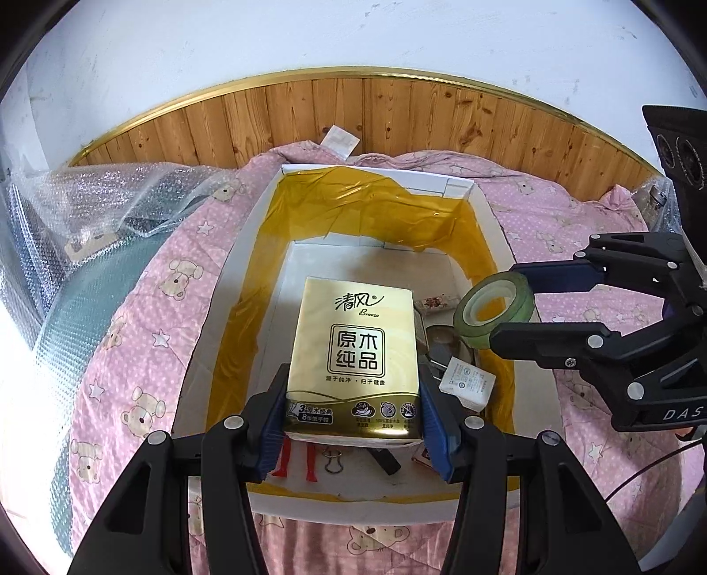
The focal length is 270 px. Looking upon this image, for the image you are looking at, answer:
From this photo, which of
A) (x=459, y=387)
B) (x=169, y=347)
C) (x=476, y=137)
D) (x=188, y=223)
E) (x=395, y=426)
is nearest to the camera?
(x=395, y=426)

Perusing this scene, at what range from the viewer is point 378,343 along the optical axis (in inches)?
4.35

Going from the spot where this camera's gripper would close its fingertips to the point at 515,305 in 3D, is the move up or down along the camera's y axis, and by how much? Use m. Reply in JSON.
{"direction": "up", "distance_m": 0.032}

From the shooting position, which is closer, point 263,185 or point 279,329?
point 279,329

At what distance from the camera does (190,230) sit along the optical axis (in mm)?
352

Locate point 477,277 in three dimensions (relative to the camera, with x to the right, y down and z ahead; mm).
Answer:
(131, -23, 266)

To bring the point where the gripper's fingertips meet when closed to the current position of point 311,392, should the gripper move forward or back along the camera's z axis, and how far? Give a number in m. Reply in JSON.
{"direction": "back", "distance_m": 0.035}

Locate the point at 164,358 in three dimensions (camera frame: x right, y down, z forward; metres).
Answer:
(-0.226, 0.070, 0.261)

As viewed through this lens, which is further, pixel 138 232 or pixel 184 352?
pixel 138 232

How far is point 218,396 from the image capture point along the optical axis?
168 mm

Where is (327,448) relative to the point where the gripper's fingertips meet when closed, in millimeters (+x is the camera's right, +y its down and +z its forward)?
(-23, 96, 82)

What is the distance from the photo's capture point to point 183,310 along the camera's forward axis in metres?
0.289

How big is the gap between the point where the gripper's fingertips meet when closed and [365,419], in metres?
0.040

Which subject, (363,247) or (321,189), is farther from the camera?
(363,247)

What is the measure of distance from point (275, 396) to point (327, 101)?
51.8 cm

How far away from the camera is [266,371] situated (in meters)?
0.254

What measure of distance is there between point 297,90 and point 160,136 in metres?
0.330

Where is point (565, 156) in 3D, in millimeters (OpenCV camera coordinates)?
(522, -352, 444)

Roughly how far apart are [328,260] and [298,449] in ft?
0.748

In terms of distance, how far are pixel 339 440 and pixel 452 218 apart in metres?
0.292

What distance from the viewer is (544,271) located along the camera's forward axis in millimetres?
122

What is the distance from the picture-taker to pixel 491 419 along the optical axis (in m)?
0.196

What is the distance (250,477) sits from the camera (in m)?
0.064

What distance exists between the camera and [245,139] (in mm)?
458

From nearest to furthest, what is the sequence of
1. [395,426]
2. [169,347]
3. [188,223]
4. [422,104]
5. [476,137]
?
[395,426] < [169,347] < [188,223] < [422,104] < [476,137]

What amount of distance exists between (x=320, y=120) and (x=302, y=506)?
56.3cm

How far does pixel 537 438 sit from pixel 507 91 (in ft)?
1.984
